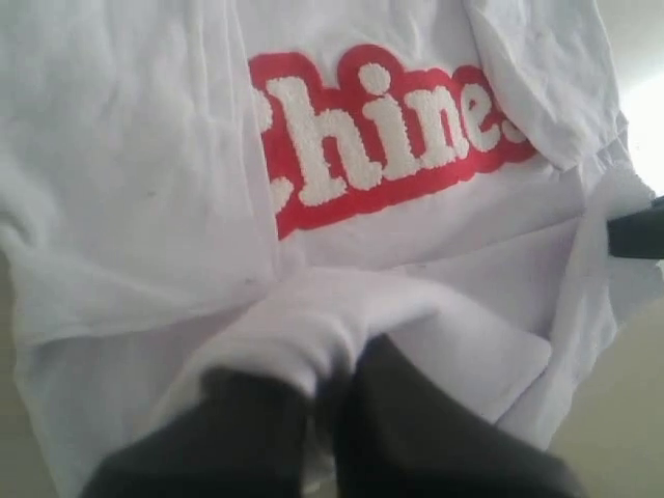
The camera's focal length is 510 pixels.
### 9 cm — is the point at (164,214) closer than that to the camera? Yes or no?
no

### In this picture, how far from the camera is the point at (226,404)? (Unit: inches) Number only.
3

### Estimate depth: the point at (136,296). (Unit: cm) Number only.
18

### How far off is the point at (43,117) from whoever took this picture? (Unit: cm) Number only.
18

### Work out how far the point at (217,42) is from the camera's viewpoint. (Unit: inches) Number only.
9

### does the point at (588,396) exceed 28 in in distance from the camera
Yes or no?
no

